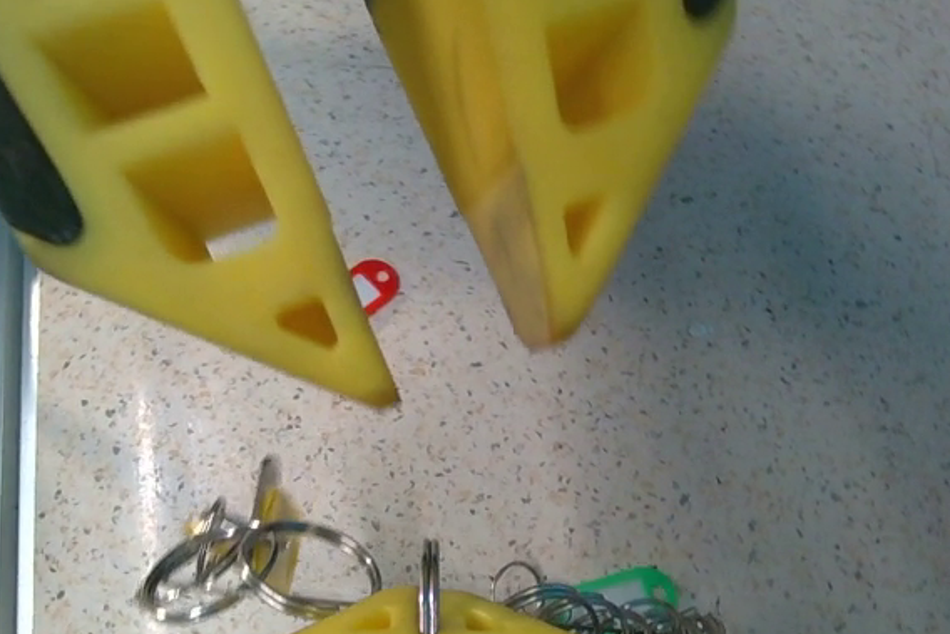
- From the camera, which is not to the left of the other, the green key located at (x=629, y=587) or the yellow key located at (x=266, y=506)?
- The green key.
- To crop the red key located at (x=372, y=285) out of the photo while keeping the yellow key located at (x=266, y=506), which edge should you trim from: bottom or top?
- Top.
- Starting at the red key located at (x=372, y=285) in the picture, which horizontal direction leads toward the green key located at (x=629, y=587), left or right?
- Right.
